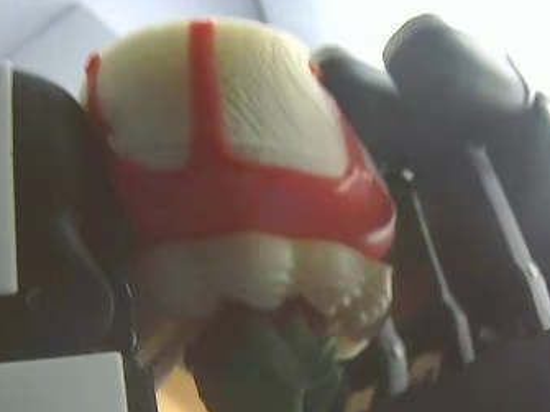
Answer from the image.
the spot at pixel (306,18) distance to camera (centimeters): 39.6
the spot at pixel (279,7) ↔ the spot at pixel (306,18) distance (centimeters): 2.3
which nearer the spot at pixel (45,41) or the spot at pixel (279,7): spot at pixel (45,41)
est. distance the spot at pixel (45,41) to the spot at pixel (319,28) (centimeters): 16.8
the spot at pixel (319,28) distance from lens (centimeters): 39.7
